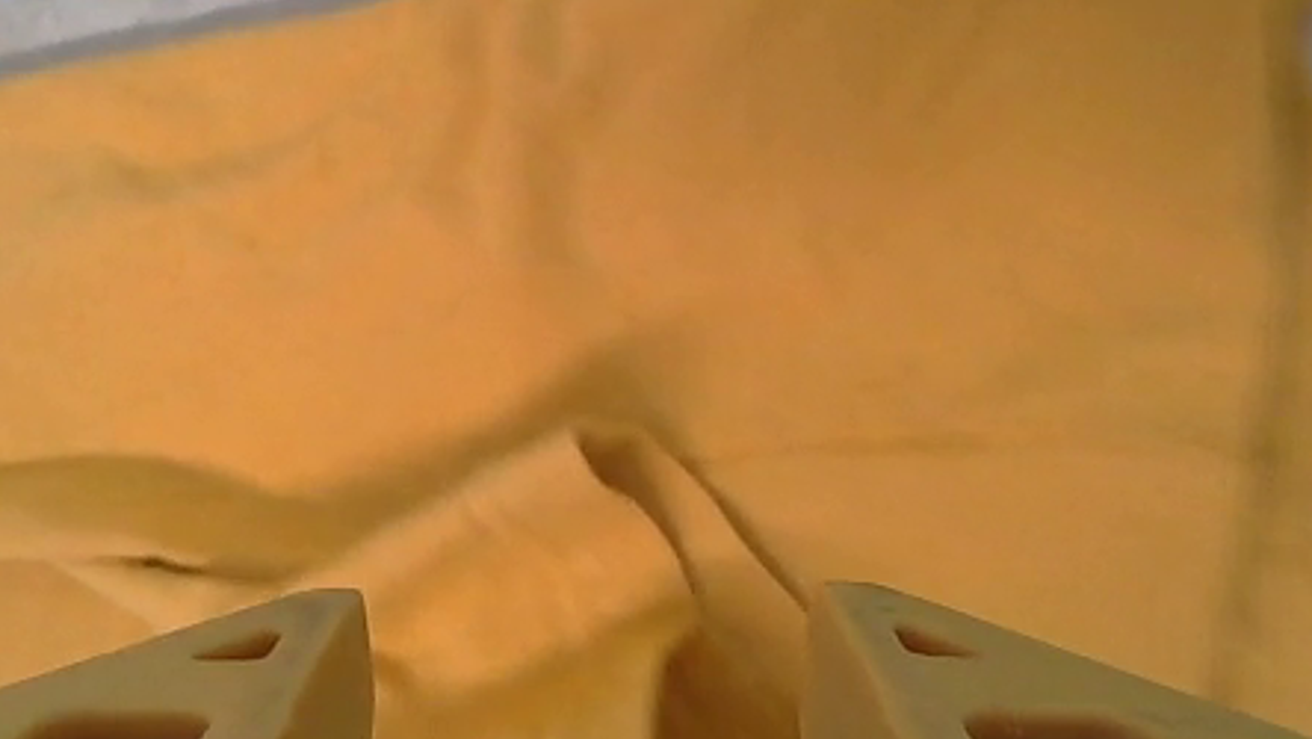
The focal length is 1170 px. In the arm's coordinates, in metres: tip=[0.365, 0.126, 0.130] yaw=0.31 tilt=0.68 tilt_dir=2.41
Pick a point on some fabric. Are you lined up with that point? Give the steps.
Fabric: at (879, 220)
Spot straight below the gripper: (839, 486)
Error right in the image ≈ 0.008 m
Error up in the image ≈ 0.044 m
Image right, in the arm's axes = (cos(yaw), sin(yaw)) = (cos(0.31), sin(0.31)) = (0.952, 0.305)
Image up, in the arm's axes = (-sin(yaw), cos(yaw)) = (-0.305, 0.952)
Move = error right × image right + error up × image up = 0.008 × (0.952, 0.305) + 0.044 × (-0.305, 0.952) = (-0.006, 0.044) m
Goal = tip + move = (0.365, 0.126) + (-0.006, 0.044) = (0.359, 0.170) m
Length of the move = √((-0.006)² + 0.044²) = 0.044 m
Lined up (within 0.02 m)? 0.044 ≥ 0.02, so no
